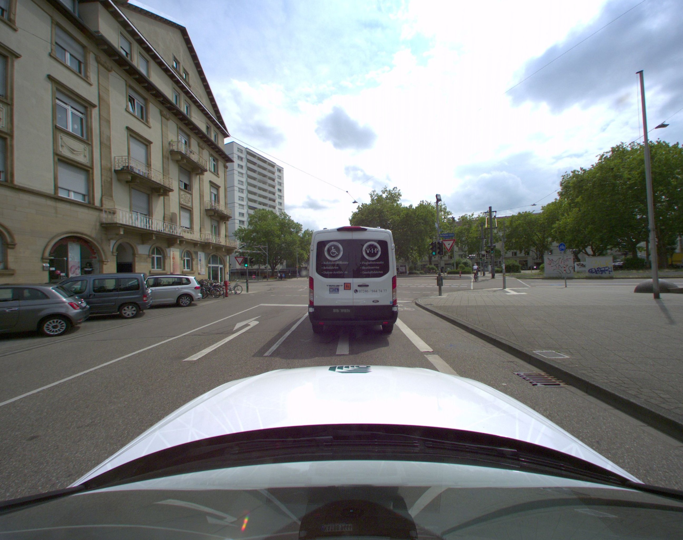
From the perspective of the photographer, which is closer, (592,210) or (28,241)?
(28,241)

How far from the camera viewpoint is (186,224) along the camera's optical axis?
928 inches

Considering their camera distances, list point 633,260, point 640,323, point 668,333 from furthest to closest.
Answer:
point 633,260 → point 640,323 → point 668,333

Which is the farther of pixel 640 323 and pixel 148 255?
pixel 148 255

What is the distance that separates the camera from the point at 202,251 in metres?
25.6

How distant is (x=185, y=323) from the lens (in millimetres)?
8781

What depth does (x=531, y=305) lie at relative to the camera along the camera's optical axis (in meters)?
8.72

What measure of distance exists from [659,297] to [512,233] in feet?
238

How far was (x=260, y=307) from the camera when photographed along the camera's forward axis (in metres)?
12.2

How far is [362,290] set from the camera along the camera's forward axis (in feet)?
17.6

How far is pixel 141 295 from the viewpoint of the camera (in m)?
10.3

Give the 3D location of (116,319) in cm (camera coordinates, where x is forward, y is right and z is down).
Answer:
(983, -883, 195)

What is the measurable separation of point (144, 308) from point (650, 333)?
586 inches

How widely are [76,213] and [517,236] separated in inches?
3318

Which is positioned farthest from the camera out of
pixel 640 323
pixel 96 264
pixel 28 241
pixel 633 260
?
pixel 633 260

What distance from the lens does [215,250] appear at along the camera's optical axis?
92.0 ft

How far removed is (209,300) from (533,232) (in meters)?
80.3

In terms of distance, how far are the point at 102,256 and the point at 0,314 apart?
10091mm

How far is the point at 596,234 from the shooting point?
41580mm

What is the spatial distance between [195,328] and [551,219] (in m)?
82.9

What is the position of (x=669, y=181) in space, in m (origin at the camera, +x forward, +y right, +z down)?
(36.08, 45.71, -12.15)

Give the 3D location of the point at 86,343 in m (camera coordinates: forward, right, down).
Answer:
(6.57, -6.68, 1.91)

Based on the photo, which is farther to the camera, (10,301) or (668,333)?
(10,301)
